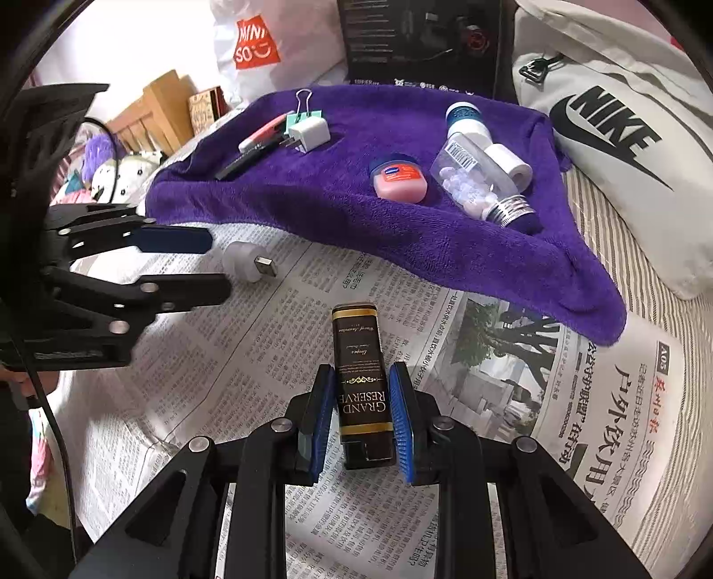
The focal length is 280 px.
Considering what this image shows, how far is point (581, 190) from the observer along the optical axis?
17.5 cm

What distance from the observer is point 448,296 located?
0.140 meters

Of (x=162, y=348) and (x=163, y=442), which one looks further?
(x=162, y=348)

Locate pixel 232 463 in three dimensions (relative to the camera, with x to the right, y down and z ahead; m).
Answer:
(-0.037, 0.046, 0.062)

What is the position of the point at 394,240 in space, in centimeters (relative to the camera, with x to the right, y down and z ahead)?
(1.7, -3.3, 14.1)

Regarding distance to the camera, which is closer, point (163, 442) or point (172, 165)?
point (163, 442)

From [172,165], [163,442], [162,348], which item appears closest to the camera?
[163,442]

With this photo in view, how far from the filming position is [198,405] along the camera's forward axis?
0.124 metres

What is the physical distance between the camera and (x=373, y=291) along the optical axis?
14.8cm

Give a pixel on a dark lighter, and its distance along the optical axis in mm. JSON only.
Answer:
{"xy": [362, 378], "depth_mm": 114}

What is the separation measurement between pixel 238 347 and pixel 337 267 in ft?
0.239

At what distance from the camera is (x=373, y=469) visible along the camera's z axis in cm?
10.3

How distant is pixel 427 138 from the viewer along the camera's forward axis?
214 mm

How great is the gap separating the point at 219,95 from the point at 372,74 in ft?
1.780

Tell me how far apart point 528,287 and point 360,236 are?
9.4 centimetres

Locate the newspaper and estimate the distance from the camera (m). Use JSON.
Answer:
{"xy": [276, 356], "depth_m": 0.136}

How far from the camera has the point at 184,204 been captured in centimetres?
19.0

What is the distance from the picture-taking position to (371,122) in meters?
0.241

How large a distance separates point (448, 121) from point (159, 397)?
0.295m
